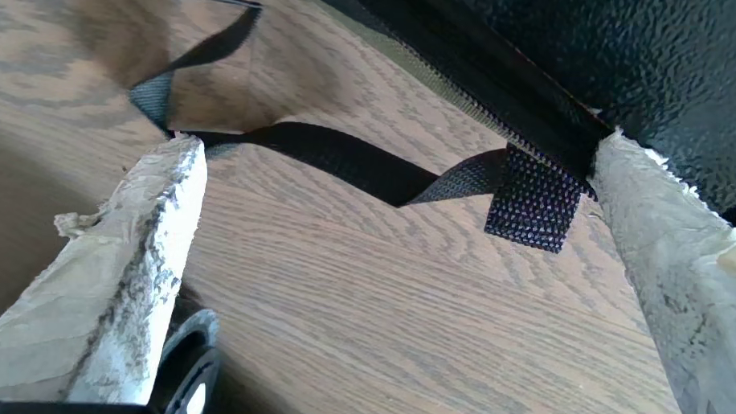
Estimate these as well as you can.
1. Depth to the surface at (233,304), please. (Unit: inches) Tell me briefly.
The depth is 15.8 inches.
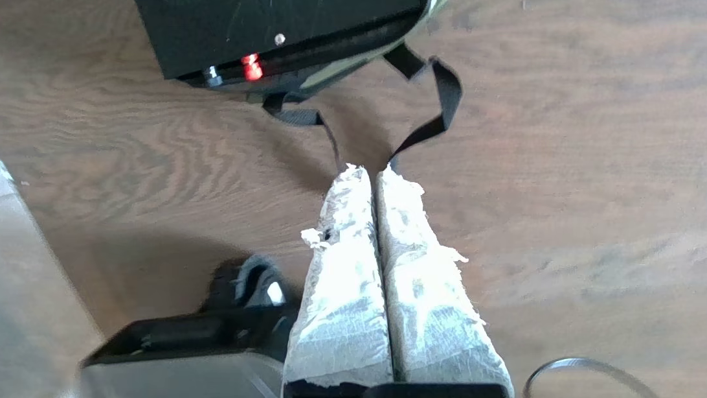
2. Depth to the surface at (529,66), please. (Unit: inches) Tell me briefly.
The depth is 19.2 inches.
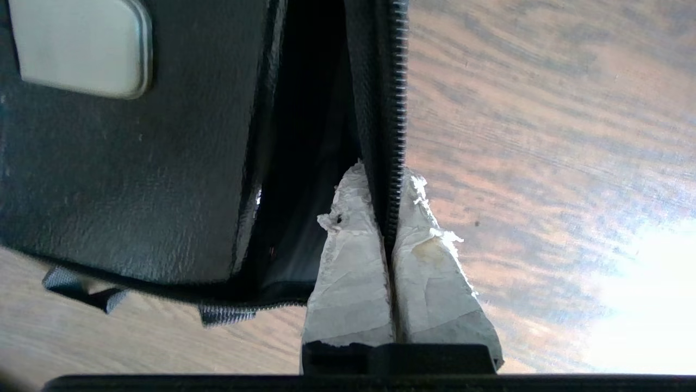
3. Depth to the surface at (666,22), please. (Unit: inches) Tell me briefly.
The depth is 8.5 inches.
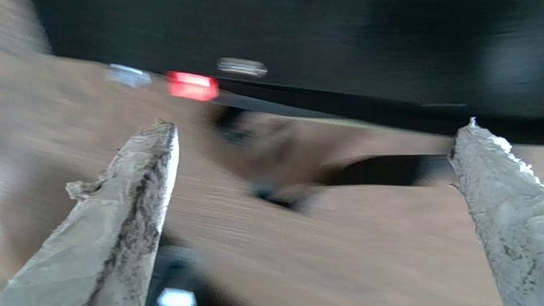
4. Depth to the surface at (66,120), please. (Unit: inches) Tell me briefly.
The depth is 19.2 inches.
